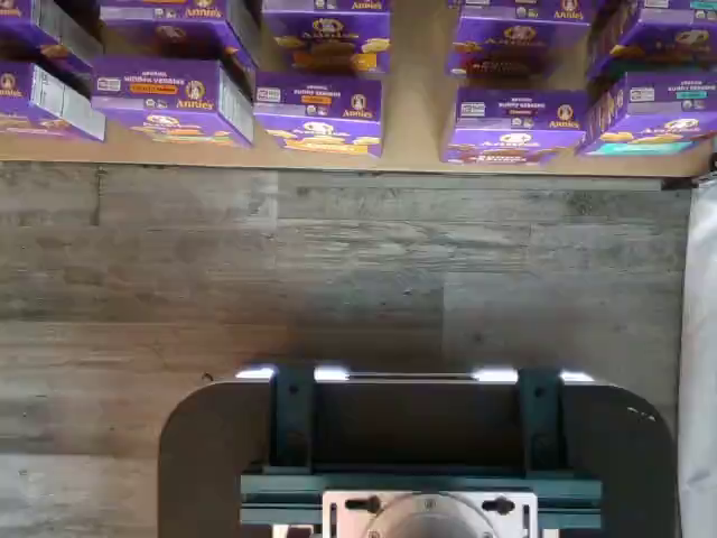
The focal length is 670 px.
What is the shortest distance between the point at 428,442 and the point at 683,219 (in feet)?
1.862

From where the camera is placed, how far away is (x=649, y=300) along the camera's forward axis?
0.985 m

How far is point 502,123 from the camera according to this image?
72.1 cm

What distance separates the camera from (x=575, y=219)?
0.988 meters

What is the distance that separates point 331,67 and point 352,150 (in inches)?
4.55

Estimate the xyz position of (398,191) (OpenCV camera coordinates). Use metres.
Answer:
(0.045, -0.133, 0.995)

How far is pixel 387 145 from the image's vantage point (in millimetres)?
923

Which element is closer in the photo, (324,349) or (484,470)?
(484,470)

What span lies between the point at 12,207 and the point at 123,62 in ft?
1.346

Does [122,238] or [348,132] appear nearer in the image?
[348,132]

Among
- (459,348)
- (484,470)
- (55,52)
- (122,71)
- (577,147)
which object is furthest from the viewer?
(459,348)

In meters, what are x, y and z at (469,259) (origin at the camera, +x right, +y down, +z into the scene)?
(0.150, -0.032, 0.993)

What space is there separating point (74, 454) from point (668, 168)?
0.941 m

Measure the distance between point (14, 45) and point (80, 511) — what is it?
0.654m

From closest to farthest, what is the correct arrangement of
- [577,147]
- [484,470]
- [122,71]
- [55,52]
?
1. [484,470]
2. [122,71]
3. [55,52]
4. [577,147]

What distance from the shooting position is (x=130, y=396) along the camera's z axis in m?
1.007

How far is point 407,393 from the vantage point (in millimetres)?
667

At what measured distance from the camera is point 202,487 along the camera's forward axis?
2.214ft

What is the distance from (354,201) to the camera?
0.997 meters

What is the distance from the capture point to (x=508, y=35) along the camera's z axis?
2.496 ft

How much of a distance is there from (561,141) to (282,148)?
37.3 centimetres

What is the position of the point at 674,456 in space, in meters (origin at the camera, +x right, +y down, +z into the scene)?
(0.296, 0.169, 0.655)
